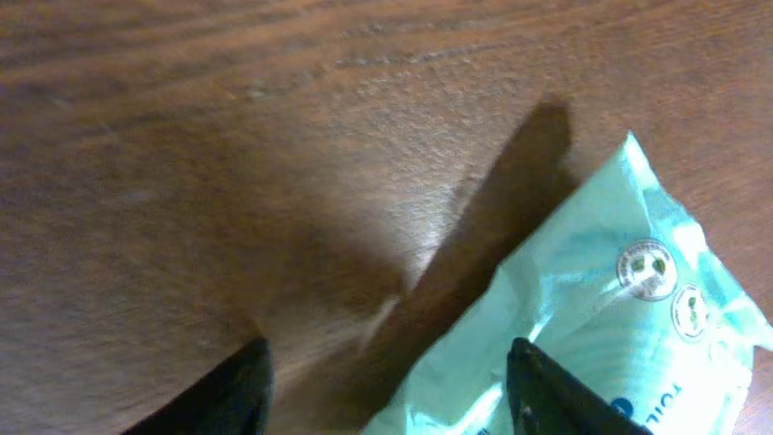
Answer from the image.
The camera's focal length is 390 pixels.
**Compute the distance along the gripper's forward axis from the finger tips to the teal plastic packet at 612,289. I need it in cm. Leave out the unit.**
1.0

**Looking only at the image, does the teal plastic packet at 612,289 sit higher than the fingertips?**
yes

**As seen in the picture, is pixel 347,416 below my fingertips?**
yes

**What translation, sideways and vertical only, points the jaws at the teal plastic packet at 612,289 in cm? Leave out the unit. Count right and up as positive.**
[+5.8, +1.3]

